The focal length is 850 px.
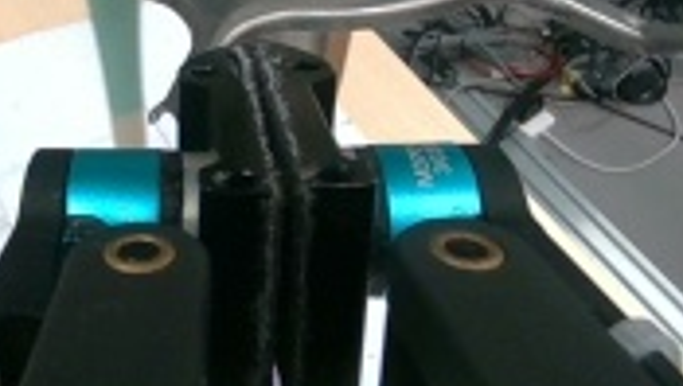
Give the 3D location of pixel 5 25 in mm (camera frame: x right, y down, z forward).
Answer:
(-285, -141, 679)

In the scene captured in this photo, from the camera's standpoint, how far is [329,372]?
9.0 cm

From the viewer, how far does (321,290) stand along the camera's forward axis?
8.5cm

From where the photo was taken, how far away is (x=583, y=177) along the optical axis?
1507 mm

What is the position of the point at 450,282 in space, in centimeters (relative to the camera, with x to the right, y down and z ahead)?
(0.8, 0.7, 7.1)

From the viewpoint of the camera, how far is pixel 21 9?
693 millimetres

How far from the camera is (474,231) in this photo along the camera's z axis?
0.077 metres

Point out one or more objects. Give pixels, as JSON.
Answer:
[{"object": "pale green handle", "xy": [115, 9]}]

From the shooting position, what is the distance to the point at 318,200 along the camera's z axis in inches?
3.21

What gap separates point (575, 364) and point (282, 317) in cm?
3.2

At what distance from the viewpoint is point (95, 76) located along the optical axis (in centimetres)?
63.5

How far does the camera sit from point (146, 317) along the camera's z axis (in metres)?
0.061

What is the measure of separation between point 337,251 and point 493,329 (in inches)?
0.84

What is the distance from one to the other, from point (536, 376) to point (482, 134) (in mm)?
1497
